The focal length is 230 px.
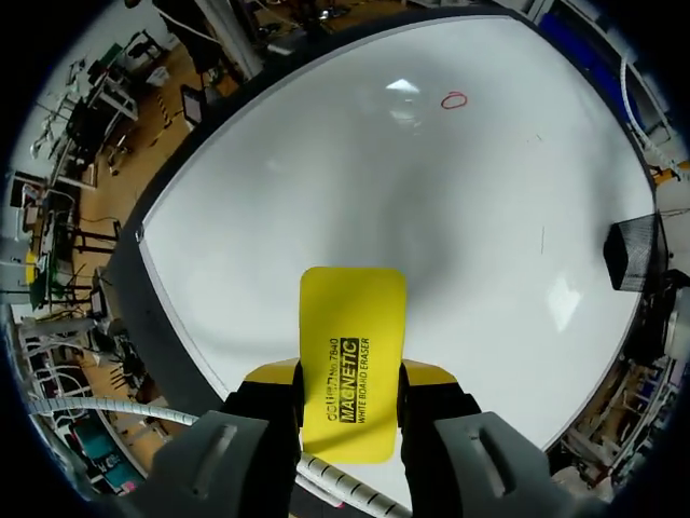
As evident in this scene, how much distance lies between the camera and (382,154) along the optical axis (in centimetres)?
17.6

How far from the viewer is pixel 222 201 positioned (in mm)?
188

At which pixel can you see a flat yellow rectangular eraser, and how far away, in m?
(353, 345), 0.090 m

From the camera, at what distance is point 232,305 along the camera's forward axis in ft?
0.60

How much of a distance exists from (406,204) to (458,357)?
13.4cm

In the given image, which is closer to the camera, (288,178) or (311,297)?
(311,297)

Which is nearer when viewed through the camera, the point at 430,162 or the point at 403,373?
the point at 403,373

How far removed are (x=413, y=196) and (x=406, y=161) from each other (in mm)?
33

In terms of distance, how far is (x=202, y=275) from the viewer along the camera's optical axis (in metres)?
0.19

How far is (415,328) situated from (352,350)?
95 millimetres

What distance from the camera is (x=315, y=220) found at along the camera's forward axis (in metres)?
0.18

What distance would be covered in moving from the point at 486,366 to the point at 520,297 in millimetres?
68

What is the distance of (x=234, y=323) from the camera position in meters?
0.18

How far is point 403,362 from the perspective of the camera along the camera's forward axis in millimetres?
94

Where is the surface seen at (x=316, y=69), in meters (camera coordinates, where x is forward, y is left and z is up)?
(0.188, 0.039, 0.222)

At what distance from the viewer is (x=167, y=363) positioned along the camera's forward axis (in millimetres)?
191

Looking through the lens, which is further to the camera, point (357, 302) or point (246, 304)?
point (246, 304)

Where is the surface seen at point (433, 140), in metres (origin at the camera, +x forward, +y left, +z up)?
(0.173, -0.075, 0.110)
